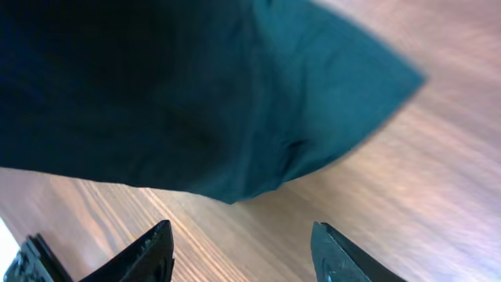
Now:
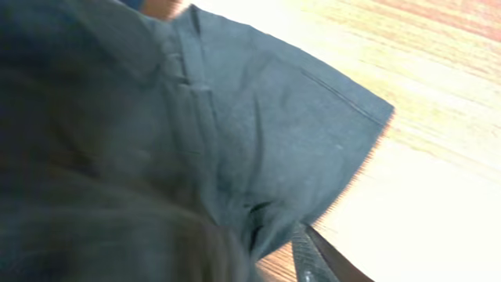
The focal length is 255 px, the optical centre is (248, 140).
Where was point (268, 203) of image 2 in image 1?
[302, 143]
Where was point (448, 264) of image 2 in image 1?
[437, 212]
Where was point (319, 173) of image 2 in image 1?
[346, 127]
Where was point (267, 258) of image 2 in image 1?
[294, 181]
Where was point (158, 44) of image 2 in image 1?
[237, 12]
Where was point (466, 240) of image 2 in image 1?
[461, 198]
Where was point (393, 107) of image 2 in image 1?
[423, 79]
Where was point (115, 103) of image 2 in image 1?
[203, 59]
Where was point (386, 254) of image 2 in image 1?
[386, 195]
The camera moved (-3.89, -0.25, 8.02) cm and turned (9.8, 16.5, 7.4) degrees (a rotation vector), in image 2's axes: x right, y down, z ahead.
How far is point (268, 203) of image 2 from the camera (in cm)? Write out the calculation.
In image 1: (302, 143)
Lens distortion: small
Without the rotation = (302, 143) rotated by (-9.8, -16.5, -7.4) degrees = (231, 185)
Disparity in x = 231 - 268 = -37 px
Pixels from centre = 231 - 248 = -17 px
Depth = (focal length * move right - pixels from centre * move ahead) / disparity = (255 * (-3.89) - (-17) * 8.02) / (-37) = (-991.95 - (-136.34)) / (-37) = -855.61 / (-37) = 23.1 cm
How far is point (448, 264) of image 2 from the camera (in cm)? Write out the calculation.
In image 1: (437, 212)
Lens distortion: small
Without the rotation = (437, 212) rotated by (-9.8, -16.5, -7.4) degrees = (357, 228)
Disparity in x = 357 - 448 = -91 px
Pixels from centre = 357 - 248 = 109 px
Depth = (focal length * move right - pixels from centre * move ahead) / disparity = (255 * (-3.89) - 109 * 8.02) / (-91) = (-991.95 - 874.18) / (-91) = -1866.13 / (-91) = 20.5 cm
